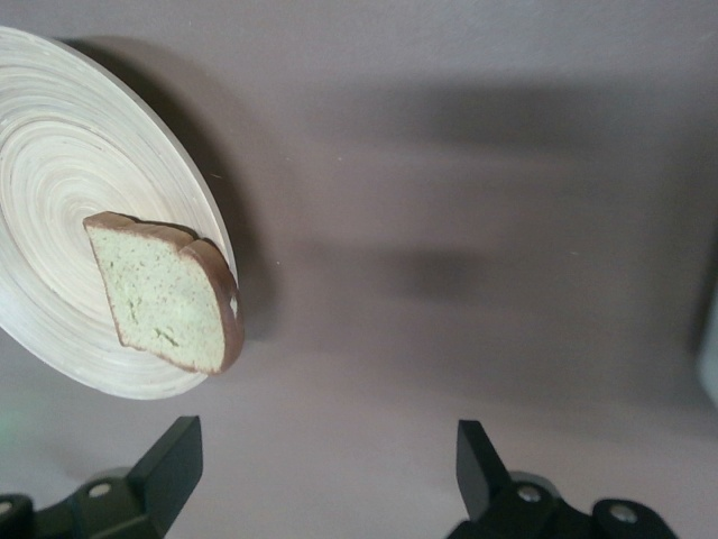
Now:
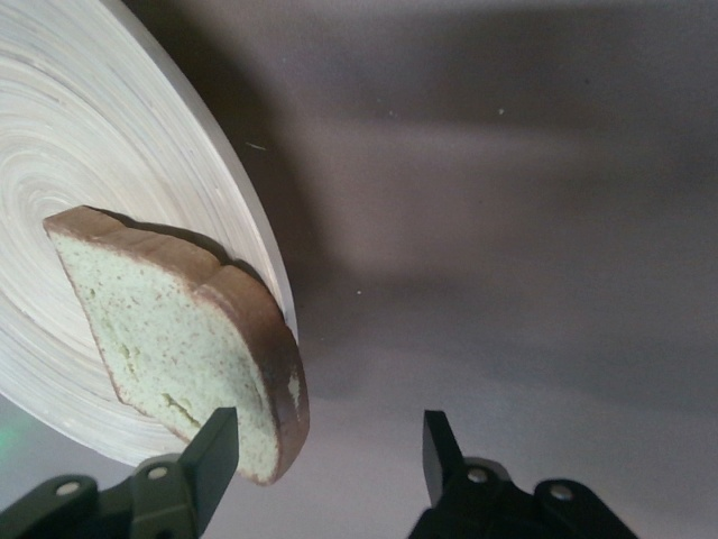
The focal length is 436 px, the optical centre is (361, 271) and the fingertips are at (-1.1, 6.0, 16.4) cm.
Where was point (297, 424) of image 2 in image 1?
[236, 330]
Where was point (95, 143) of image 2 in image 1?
[121, 173]
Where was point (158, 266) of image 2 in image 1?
[159, 239]
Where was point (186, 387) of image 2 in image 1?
[171, 317]
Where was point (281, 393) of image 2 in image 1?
[226, 306]
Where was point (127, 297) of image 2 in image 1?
[137, 262]
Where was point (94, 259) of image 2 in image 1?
[117, 241]
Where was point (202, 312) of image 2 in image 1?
[183, 263]
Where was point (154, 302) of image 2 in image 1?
[154, 263]
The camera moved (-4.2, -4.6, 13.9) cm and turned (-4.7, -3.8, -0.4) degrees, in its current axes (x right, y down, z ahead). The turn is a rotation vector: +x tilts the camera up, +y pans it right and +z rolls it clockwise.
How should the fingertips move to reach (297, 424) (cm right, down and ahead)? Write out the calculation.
Same point in image 1: (236, 330)
Lens distortion: small
Without the rotation = (236, 330) rotated by (4.7, 3.8, 0.4) degrees = (267, 292)
Parallax in y = 292 - 424 = -132 px
Pixels from centre = 292 - 271 = 21 px
Depth = (focal length * move down - pixels from centre * move ahead) / parallax = (436 * (-4.6) - 21 * 13.9) / (-132) = (-2005.6 - 291.9) / (-132) = -2297.5 / (-132) = 17.4 cm
Right of the camera = (x - centre x) * depth / focal length = (297 - 361) * 17.4 / 436 = -2.6 cm
Down from the camera = (y - centre y) * depth / focal length = (424 - 271) * 17.4 / 436 = 6.1 cm
From the fingertips = (right, down, depth) - fingertips = (-2.6, 6.1, 17.4) - (-1.1, 6.0, 16.4) = (-1.5, 0.1, 1.0) cm
Between the fingers? maybe
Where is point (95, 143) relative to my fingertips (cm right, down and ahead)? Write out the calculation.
Same point in image 1: (121, 173)
Lens distortion: small
Without the rotation = (121, 173) rotated by (4.7, 3.8, 0.4) degrees = (153, 137)
Parallax in x = 153 - 95 = 58 px
Pixels from centre = 153 - 361 = -208 px
Depth = (focal length * move right - pixels from centre * move ahead) / parallax = (436 * (-4.2) - (-208) * 13.9) / 58 = (-1831.2 - (-2891.2)) / 58 = 1060 / 58 = 18.3 cm
Right of the camera = (x - centre x) * depth / focal length = (95 - 361) * 18.3 / 436 = -11.2 cm
Down from the camera = (y - centre y) * depth / focal length = (143 - 271) * 18.3 / 436 = -5.4 cm
From the fingertips = (right, down, depth) - fingertips = (-11.2, -5.4, 18.3) - (-1.1, 6.0, 16.4) = (-10.1, -11.4, 1.9) cm
Between the fingers? no
